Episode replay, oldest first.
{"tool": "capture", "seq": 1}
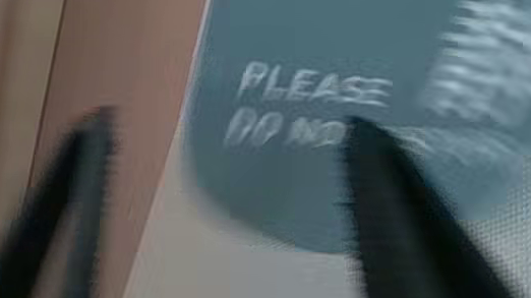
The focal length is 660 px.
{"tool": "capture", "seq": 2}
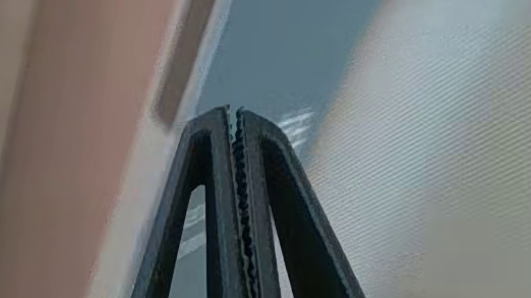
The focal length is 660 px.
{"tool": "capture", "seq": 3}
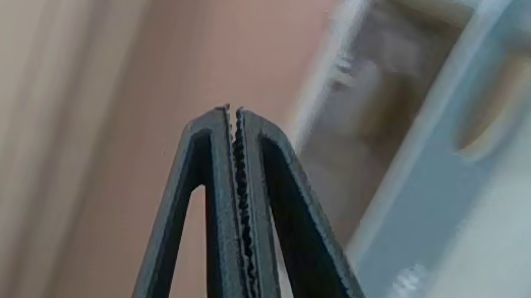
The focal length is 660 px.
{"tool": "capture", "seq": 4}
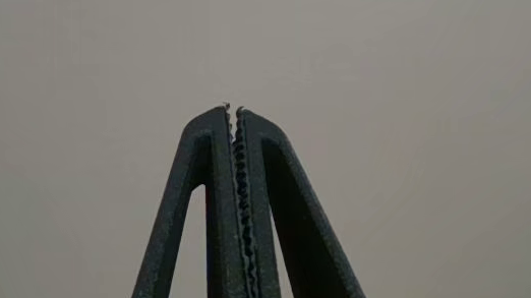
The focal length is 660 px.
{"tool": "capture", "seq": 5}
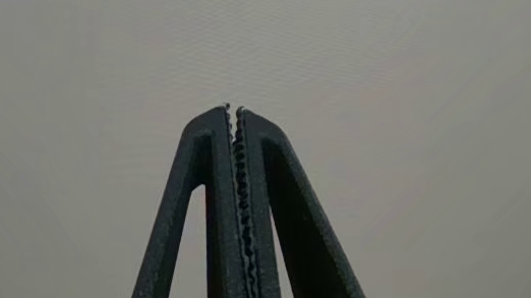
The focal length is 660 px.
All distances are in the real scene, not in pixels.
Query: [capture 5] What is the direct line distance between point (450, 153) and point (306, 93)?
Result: ~11.3 cm
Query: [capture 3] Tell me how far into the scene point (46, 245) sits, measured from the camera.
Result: ~67.7 cm
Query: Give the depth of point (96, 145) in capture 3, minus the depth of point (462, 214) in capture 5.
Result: 13.8 cm
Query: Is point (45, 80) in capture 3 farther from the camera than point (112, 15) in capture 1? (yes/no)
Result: yes
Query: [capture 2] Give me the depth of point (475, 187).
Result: ~22.0 cm
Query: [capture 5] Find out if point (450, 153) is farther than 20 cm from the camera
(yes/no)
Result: yes
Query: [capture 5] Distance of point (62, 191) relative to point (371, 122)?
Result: ~22.8 cm
